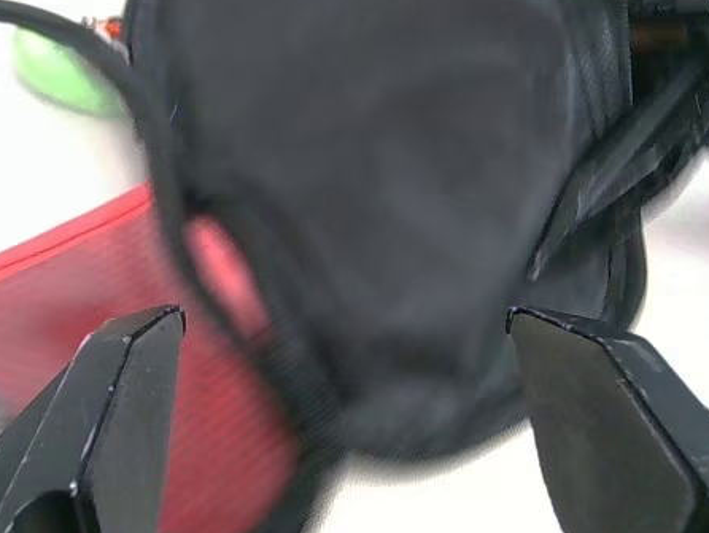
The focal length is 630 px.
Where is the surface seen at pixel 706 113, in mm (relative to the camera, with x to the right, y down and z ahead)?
(88, -39, 165)

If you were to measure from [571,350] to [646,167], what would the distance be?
9.5cm

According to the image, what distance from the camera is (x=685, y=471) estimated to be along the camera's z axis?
6.4 centimetres

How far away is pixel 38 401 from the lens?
0.066 meters

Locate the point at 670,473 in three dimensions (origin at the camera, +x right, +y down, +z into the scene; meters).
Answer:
(0.032, 0.021, 0.066)

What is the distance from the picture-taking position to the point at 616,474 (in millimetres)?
74

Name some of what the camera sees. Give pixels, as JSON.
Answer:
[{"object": "green tag", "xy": [59, 62]}]

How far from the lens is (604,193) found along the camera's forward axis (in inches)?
6.47

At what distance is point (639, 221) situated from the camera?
17.4 cm

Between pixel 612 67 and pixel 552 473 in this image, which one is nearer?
pixel 552 473

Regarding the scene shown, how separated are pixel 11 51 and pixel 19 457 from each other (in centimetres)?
29.1

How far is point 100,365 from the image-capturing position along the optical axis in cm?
7.1

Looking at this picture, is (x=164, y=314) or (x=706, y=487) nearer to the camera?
(x=706, y=487)

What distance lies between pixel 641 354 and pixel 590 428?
0.037 feet

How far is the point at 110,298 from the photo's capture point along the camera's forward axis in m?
0.189

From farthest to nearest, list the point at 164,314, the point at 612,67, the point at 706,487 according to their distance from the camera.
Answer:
the point at 612,67 > the point at 164,314 > the point at 706,487

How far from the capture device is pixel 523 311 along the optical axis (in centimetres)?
10.7

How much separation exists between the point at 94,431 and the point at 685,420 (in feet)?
0.204
